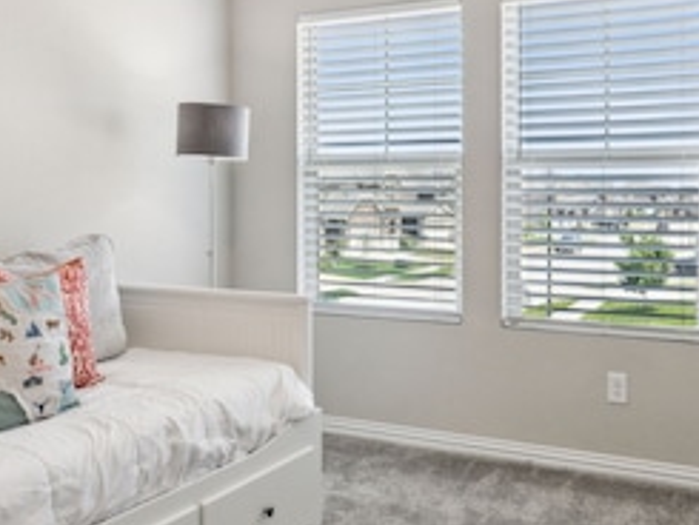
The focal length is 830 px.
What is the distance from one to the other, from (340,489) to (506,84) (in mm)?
1842

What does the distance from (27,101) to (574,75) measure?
2210 mm

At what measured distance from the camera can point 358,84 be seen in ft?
13.1

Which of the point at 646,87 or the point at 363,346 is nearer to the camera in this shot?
the point at 646,87

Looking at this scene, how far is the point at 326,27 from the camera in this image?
13.3 feet

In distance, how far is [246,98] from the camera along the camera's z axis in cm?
423

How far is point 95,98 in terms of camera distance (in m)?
3.50

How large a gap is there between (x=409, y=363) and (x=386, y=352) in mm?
127

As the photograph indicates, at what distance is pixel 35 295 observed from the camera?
2432 mm

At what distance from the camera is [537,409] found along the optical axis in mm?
3616

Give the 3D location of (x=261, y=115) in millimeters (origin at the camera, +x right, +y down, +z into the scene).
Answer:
(-438, -753, 4191)

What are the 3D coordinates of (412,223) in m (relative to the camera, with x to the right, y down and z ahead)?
(0.30, -0.19, 3.88)

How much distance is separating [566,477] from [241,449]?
1506 millimetres

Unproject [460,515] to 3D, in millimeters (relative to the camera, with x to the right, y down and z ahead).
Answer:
(413, 908, 3092)

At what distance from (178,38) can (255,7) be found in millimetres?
478

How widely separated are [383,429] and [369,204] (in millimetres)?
1064

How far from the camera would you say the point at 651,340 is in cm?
337

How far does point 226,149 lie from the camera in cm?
349

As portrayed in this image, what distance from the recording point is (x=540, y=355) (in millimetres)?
3598
